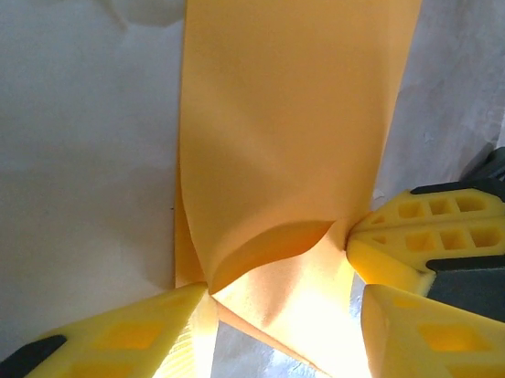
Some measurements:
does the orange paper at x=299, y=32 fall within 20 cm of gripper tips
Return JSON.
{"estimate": true}
